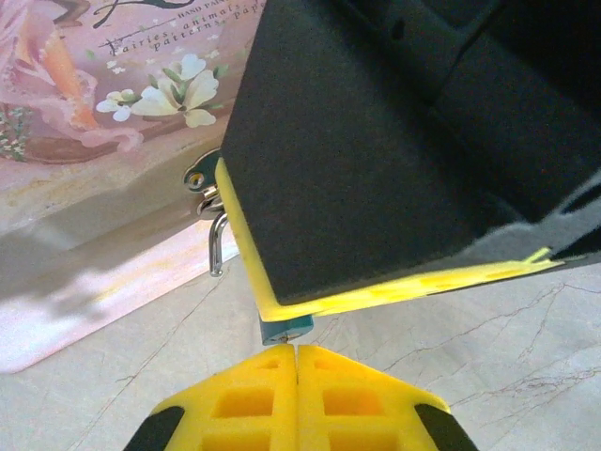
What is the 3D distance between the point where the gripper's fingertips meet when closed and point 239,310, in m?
0.078

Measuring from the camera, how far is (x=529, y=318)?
0.162 m

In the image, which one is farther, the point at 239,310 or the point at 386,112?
the point at 239,310

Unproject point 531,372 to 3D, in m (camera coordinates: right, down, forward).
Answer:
(0.099, 0.061, 0.153)

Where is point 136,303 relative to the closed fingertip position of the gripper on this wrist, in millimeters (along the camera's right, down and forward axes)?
(-71, -1, 70)

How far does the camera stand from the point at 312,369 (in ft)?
0.252

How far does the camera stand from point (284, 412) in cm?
6.2

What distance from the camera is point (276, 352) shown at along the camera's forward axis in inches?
3.33

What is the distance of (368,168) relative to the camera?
0.041m

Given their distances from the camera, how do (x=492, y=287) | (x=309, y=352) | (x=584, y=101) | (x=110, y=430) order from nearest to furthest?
1. (x=584, y=101)
2. (x=309, y=352)
3. (x=110, y=430)
4. (x=492, y=287)

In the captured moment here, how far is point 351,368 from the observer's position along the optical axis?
7.7 centimetres

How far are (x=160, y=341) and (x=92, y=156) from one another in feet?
0.302

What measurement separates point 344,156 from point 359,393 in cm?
5.0

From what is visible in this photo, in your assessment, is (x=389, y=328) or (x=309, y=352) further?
(x=389, y=328)

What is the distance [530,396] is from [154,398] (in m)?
0.154

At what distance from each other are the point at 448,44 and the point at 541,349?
165 mm

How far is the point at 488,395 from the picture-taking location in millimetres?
149

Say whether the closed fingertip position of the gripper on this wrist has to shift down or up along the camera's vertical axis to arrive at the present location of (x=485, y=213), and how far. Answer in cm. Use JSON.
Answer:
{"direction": "up", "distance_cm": 3.6}

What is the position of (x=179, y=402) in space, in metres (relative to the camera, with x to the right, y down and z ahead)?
(-0.021, 0.031, 0.066)

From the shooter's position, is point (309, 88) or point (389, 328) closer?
point (309, 88)

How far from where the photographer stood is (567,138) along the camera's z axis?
0.099 ft

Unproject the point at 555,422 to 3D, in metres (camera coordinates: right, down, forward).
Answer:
(0.103, 0.078, 0.145)

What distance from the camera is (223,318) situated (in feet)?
0.542

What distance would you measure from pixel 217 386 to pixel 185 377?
3.74 inches

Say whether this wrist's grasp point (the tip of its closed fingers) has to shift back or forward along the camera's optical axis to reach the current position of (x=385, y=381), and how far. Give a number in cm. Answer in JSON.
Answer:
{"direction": "back", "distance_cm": 2.1}

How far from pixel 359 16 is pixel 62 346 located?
0.573ft

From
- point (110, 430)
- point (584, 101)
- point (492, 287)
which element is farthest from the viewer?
point (492, 287)
